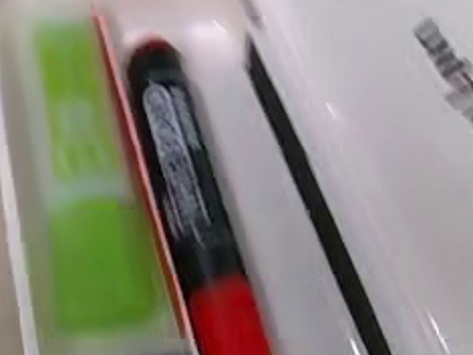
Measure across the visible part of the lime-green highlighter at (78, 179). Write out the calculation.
True size ≈ 2.6 cm
Opposite edges: (40, 183), (128, 174)
Apparent size = sqrt((128 - 40)^2 + (183 - 174)^2) = 88 px
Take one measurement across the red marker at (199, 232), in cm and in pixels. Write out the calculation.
True size ≈ 1.8 cm
Opposite edges: (167, 242), (231, 223)
Apparent size = sqrt((231 - 167)^2 + (242 - 223)^2) = 67 px
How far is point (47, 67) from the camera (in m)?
0.261
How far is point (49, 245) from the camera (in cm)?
22.4
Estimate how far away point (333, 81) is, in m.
0.239
